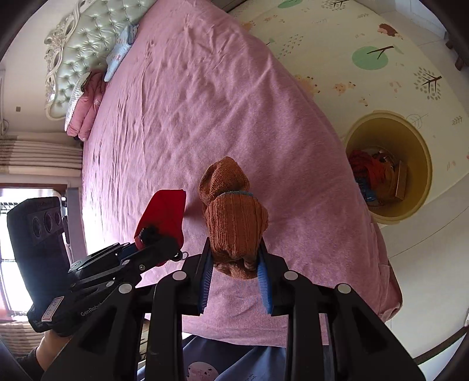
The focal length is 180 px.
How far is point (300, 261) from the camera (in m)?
0.200
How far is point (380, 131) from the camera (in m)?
0.391
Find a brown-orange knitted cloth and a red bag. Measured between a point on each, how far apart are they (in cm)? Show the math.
Brown-orange knitted cloth: pixel (235, 216), depth ~ 10.6 cm
Red bag: pixel (164, 213), depth ~ 15.5 cm
Gap in the image plane ~ 6.4 cm
Depth gap = 15.5 - 10.6 = 4.9 cm
Distance = sqrt(gap in the image plane**2 + depth gap**2) = sqrt(6.4**2 + 4.9**2) = 8.1 cm
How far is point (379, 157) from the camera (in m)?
0.494
